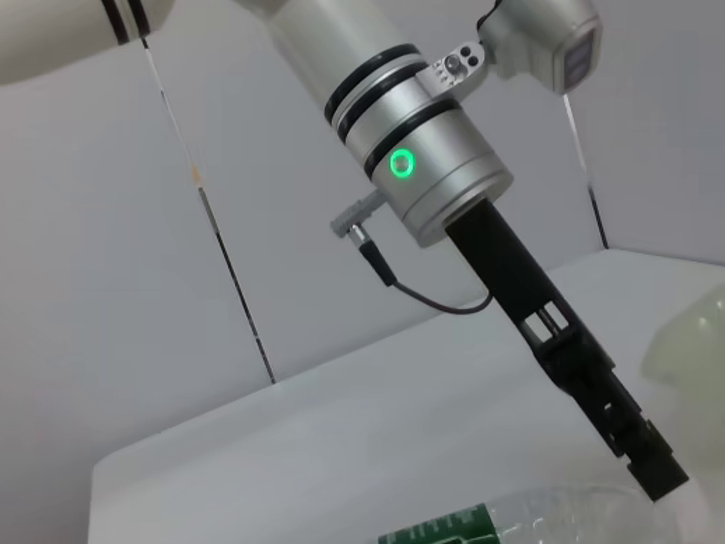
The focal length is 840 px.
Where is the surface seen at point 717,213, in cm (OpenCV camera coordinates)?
(31.7, -5.2, 76.9)

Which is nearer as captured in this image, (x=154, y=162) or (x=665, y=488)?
(x=665, y=488)

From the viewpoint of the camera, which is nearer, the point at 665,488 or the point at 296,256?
the point at 665,488

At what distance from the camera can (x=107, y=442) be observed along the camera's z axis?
2.817ft

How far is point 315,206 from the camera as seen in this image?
877mm

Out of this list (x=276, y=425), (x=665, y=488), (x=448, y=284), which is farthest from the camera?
(x=448, y=284)

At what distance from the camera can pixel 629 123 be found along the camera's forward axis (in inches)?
33.11

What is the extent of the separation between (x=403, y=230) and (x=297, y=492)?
14.36 inches

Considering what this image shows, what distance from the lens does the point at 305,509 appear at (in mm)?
590

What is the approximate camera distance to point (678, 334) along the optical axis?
1.763ft

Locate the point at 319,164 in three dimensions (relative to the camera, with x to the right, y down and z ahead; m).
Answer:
(-0.044, -0.111, 0.870)

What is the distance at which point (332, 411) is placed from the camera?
0.753m

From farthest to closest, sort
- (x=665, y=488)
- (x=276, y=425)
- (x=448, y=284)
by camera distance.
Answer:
(x=448, y=284), (x=276, y=425), (x=665, y=488)

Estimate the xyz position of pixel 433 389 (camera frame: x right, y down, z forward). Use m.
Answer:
(0.061, 0.101, 0.729)

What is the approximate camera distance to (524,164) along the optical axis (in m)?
0.928

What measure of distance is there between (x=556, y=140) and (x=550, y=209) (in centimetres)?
7.5

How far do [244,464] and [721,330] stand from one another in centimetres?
38.1

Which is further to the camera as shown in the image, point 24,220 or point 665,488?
point 24,220

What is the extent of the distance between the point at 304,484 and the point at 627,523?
284 mm

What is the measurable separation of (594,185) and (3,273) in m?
0.620

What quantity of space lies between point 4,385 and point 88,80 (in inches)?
12.02

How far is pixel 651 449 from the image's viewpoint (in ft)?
1.299

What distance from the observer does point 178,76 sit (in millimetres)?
821
